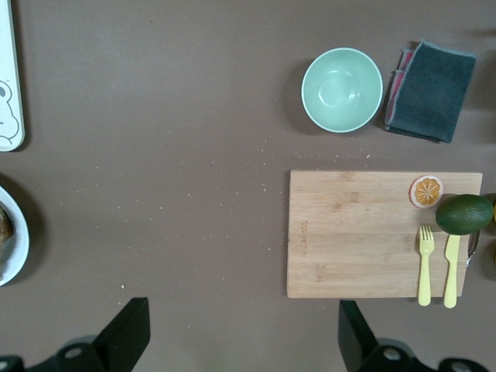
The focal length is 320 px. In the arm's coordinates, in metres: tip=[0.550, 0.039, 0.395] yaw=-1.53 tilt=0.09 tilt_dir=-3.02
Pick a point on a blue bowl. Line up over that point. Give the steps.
Blue bowl: at (343, 81)
Spot straight below the gripper: (257, 176)
Offset right in the picture ≈ 0.135 m
Offset up in the picture ≈ 0.154 m
Picture right, in the arm's axes = (cos(yaw), sin(yaw)) = (cos(-1.53), sin(-1.53)) = (0.041, -0.999)
Picture up, in the arm's axes = (-sin(yaw), cos(yaw)) = (0.999, 0.041)
Move = offset right × picture right + offset up × picture up = 0.135 × (0.041, -0.999) + 0.154 × (0.999, 0.041) = (0.159, -0.129) m
Target = tip + move = (0.550, 0.039) + (0.159, -0.129) = (0.709, -0.090) m
Distance to move = √(0.159² + (-0.129)²) = 0.205 m
Lined up already (within 0.02 m)? 0.205 ≥ 0.02, so no
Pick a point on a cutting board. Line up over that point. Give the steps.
Cutting board: at (354, 220)
Spot straight below the gripper: (257, 176)
Offset right in the picture ≈ 0.165 m
Offset up in the picture ≈ -0.076 m
Picture right, in the arm's axes = (cos(yaw), sin(yaw)) = (cos(-1.53), sin(-1.53)) = (0.041, -0.999)
Picture up, in the arm's axes = (-sin(yaw), cos(yaw)) = (0.999, 0.041)
Move = offset right × picture right + offset up × picture up = 0.165 × (0.041, -0.999) + (-0.076) × (0.999, 0.041) = (-0.069, -0.168) m
Target = tip + move = (0.550, 0.039) + (-0.069, -0.168) = (0.481, -0.129) m
Distance to move = √((-0.069)² + (-0.168)²) = 0.182 m
Lined up already (within 0.02 m)? 0.182 ≥ 0.02, so no
